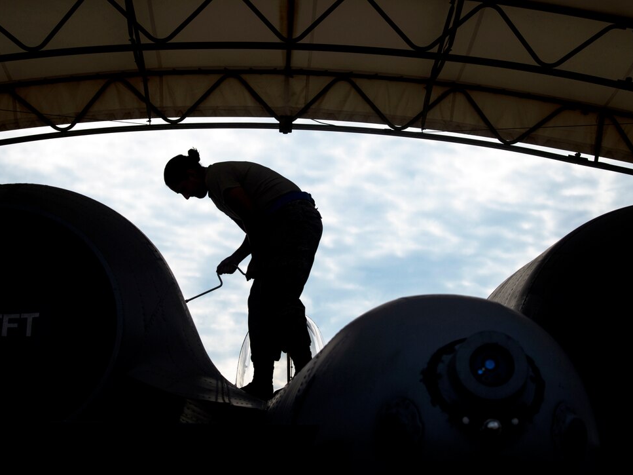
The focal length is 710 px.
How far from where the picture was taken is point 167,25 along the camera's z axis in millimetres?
10215

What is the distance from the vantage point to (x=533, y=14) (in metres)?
9.86

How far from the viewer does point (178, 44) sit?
10125mm

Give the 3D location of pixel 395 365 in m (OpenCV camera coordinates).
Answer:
(0.24, 0.38, 2.11)

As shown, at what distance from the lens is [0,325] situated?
3197 mm

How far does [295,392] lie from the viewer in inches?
107

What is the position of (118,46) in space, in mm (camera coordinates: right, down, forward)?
(-2844, -2740, 10052)

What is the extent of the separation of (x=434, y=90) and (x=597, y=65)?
2421 mm

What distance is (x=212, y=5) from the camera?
9932 mm

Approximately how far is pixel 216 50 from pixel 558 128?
5572 millimetres

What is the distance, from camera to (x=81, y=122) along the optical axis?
11.2m

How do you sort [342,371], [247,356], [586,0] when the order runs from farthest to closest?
1. [586,0]
2. [247,356]
3. [342,371]

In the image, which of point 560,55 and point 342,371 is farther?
point 560,55

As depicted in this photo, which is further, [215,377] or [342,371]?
[215,377]

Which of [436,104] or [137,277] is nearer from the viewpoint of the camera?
[137,277]

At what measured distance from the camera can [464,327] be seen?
2.16 metres

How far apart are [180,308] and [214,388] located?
0.69 meters

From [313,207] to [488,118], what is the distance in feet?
25.6

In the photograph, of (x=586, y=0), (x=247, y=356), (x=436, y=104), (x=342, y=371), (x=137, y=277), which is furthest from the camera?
(x=436, y=104)

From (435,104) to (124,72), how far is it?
194 inches

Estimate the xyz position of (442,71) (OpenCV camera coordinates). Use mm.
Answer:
(1989, -2619, 11154)

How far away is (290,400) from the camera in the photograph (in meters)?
2.72

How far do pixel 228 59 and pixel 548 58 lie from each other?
15.8 ft
